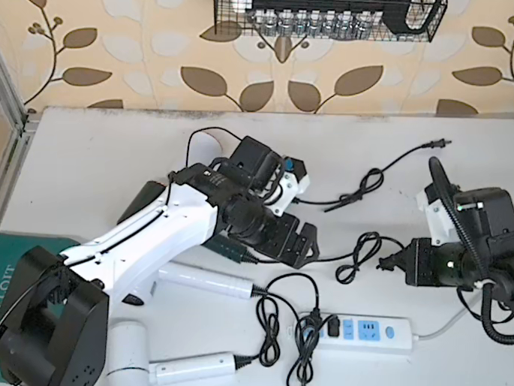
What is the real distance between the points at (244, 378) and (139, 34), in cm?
67.5
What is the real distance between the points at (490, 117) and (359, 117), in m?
0.288
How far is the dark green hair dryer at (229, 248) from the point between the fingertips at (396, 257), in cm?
28.9
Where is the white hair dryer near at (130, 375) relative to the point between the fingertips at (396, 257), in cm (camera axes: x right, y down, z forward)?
-40.5, 17.1, -3.4
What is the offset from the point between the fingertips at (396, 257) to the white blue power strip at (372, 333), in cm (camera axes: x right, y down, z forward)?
-3.0, 12.7, 3.2
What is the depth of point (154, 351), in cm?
89.5
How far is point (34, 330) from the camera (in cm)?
50.6
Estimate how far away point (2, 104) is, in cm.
121.7
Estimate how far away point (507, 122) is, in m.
1.220
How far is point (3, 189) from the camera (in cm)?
115.0
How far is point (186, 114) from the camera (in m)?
1.242
